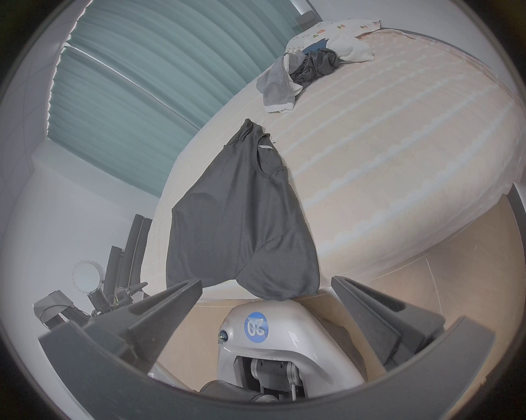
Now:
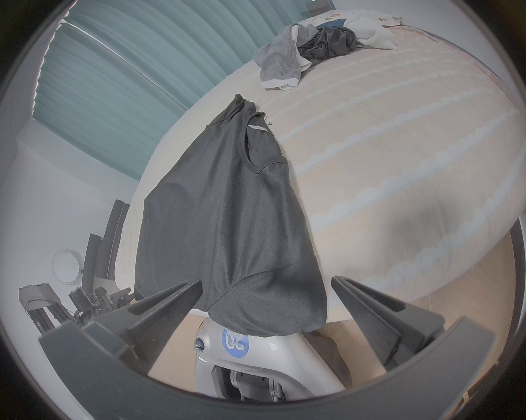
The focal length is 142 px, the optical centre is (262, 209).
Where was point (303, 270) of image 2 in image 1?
[298, 230]
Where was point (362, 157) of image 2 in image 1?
[334, 160]
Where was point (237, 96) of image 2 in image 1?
[247, 120]
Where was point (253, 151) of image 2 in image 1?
[263, 164]
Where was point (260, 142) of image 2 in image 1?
[268, 157]
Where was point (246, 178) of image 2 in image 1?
[260, 183]
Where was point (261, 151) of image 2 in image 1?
[269, 163]
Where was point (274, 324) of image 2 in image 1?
[285, 276]
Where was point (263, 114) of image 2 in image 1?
[268, 135]
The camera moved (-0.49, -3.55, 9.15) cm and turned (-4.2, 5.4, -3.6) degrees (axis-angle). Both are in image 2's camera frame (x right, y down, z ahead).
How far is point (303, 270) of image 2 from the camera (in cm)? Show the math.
Match in image 1: (298, 230)
Lens distortion: small
Corrected for the turn = (298, 230) rotated by (4.2, -5.4, 3.6) degrees = (283, 221)
Disparity in y = 221 - 270 = -49 px
Pixels from centre = 221 - 209 = 12 px
Depth = (focal length · move down - pixels from centre · move ahead) / disparity = (142 · (-3.55) - 12 · 9.15) / (-49) = (-504.1 - 109.8) / (-49) = -613.9 / (-49) = 12.5 cm
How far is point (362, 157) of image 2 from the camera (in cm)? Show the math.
Match in image 1: (334, 160)
Lens distortion: too large to triangulate
Estimated depth ≈ 13.7 cm
